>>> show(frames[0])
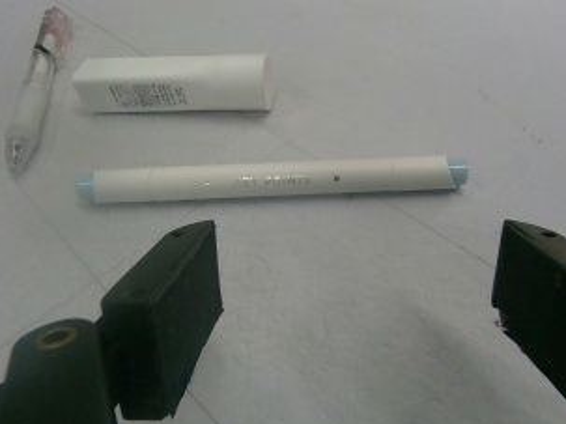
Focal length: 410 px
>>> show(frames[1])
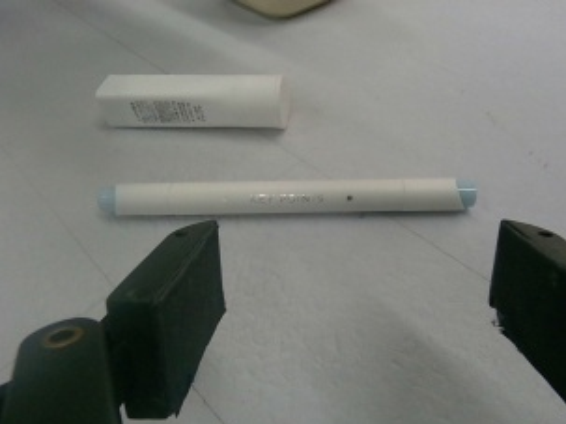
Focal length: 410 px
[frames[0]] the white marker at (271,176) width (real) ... 1.3 centimeters
